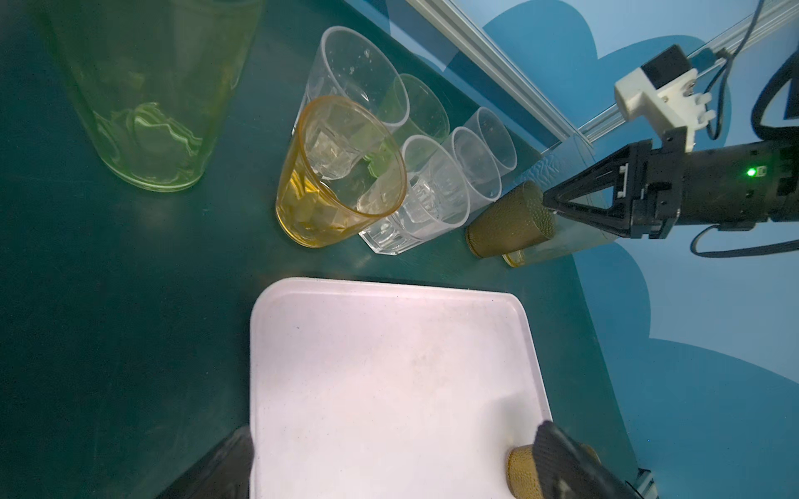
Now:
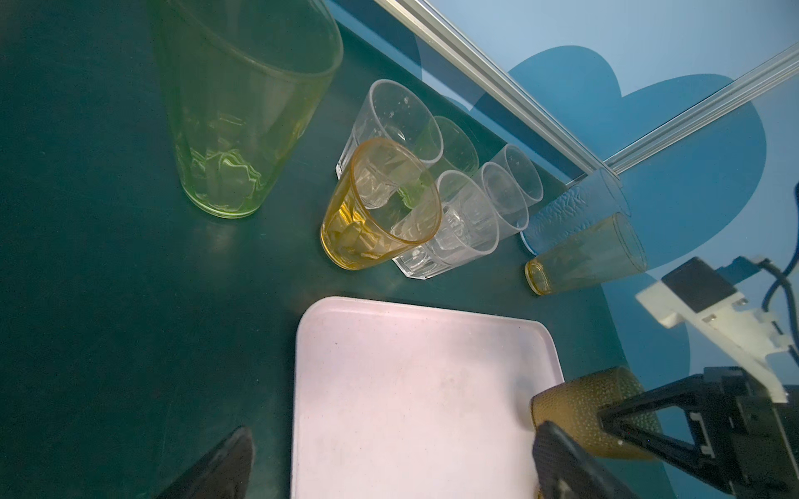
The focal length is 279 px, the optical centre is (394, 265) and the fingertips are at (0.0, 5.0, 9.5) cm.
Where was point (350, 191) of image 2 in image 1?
[299, 157]
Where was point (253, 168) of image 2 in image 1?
[179, 126]
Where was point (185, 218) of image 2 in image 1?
[105, 192]
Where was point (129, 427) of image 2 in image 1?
[49, 437]
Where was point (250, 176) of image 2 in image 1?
[176, 136]
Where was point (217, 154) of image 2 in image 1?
[125, 110]
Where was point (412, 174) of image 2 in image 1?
[375, 139]
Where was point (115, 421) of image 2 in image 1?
[31, 431]
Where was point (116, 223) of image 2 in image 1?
[10, 199]
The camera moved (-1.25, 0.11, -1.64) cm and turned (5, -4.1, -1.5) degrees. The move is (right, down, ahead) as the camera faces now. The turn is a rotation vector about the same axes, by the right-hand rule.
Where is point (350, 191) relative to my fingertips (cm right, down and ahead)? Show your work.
In image 1: (299, 157)
Lens distortion: small
Without the rotation = (299, 157) rotated by (-5, 4.1, 1.5) degrees = (326, 184)
Disparity in x = 326 - 350 = -24 px
Pixels from centre = 326 - 394 = -68 px
Depth = (focal length * move right - pixels from centre * move ahead) / disparity = (279 * (-1.25) - (-68) * (-1.64)) / (-24) = (-348.75 - 111.52) / (-24) = -460.27 / (-24) = 19.2 cm
Right of the camera ~ -3.1 cm
Down from the camera ~ -4.8 cm
From the fingertips = (right, down, depth) - fingertips = (-3.1, -4.8, 19.2) - (0.0, 5.0, 9.5) = (-3.1, -9.8, 9.7) cm
Would closing now pinch that exact spot? no
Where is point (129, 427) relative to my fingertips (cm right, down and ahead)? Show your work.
In image 1: (49, 437)
Lens distortion: small
Without the rotation = (49, 437) rotated by (-5, 4.1, 1.5) degrees = (74, 447)
Disparity in x = 74 - 129 = -55 px
Pixels from centre = 74 - 394 = -320 px
Depth = (focal length * move right - pixels from centre * move ahead) / disparity = (279 * (-1.25) - (-320) * (-1.64)) / (-55) = (-348.75 - 524.8) / (-55) = -873.55 / (-55) = 15.9 cm
Right of the camera ~ -15.2 cm
Down from the camera ~ 8.6 cm
From the fingertips = (right, down, depth) - fingertips = (-15.2, 8.6, 15.9) - (0.0, 5.0, 9.5) = (-15.2, 3.6, 6.4) cm
Would closing now pinch that exact spot? no
